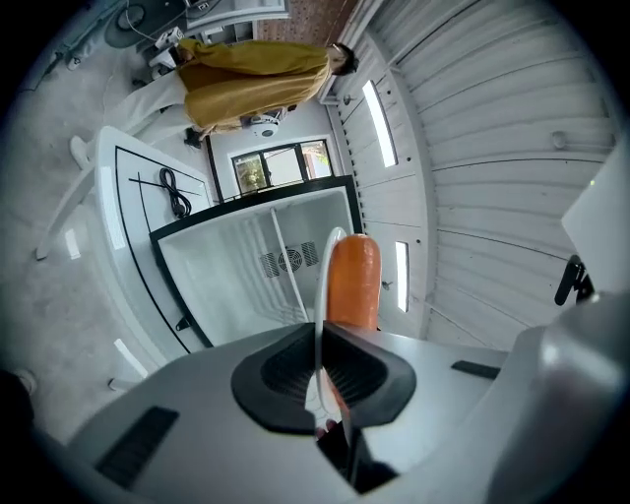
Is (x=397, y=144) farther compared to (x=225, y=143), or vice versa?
(x=225, y=143)

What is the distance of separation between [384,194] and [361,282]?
8.905 feet

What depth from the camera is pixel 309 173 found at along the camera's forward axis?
10.179ft

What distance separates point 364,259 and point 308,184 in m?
0.212

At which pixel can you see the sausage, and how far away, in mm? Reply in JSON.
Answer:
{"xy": [352, 282], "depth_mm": 111}

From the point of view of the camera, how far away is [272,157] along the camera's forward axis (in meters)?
2.790

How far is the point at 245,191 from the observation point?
9.344ft

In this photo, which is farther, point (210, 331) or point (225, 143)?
point (225, 143)

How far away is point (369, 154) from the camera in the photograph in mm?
2339

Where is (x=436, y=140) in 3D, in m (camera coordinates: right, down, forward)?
(1.326, -1.215, 1.145)

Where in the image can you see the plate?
(325,265)

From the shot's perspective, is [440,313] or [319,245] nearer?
[319,245]

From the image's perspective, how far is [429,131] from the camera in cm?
116.7

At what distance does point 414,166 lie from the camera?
139.5cm

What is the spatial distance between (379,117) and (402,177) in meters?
0.892

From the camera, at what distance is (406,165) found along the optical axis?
1.717 meters

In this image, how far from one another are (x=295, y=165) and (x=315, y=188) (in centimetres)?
322.5

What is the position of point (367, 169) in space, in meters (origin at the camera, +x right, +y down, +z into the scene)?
(0.981, -1.539, 2.567)

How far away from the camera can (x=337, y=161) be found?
3.045 metres
